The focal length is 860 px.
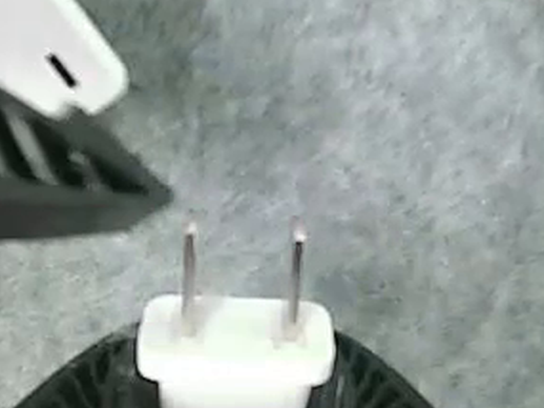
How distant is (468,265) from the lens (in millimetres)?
198

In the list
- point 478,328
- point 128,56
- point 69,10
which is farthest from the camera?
point 478,328

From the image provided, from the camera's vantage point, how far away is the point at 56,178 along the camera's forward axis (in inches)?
3.22

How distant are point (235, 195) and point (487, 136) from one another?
58mm

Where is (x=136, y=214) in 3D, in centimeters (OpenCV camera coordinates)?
(-1.4, 0.1, 8.9)

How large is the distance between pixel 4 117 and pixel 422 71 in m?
0.121

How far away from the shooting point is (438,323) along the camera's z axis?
0.200m

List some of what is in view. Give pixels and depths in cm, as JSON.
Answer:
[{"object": "plug", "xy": [233, 328], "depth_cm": 12.0}]

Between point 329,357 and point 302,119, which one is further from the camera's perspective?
point 302,119

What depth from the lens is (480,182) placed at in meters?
0.194

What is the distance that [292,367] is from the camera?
0.115 m

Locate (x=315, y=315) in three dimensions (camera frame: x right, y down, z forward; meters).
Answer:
(0.006, 0.016, 0.123)

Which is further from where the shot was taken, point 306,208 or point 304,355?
point 306,208

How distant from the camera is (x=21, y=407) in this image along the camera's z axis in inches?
4.17

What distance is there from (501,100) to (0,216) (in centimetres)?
13.6

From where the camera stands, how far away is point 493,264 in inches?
7.84

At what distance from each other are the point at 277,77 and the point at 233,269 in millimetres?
43

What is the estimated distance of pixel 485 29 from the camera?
7.32 inches
